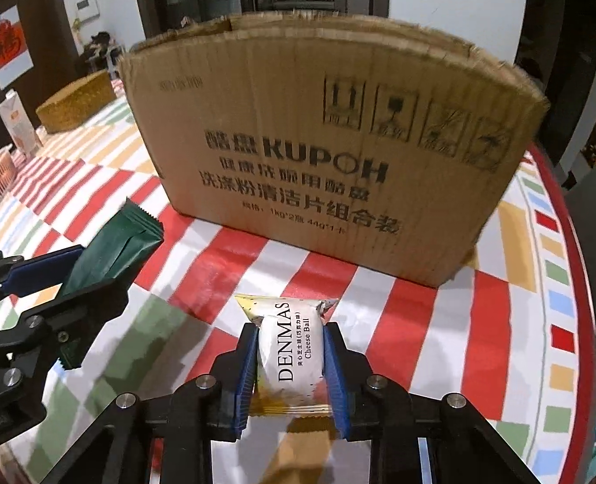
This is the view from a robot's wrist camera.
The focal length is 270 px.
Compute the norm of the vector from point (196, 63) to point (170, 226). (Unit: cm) 15.7
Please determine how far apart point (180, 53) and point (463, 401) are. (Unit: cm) 18.4
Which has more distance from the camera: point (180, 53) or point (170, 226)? point (170, 226)
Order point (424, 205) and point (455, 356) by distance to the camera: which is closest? point (424, 205)
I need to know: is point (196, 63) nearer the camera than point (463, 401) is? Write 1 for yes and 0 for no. 0
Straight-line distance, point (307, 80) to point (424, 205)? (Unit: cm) 8.2
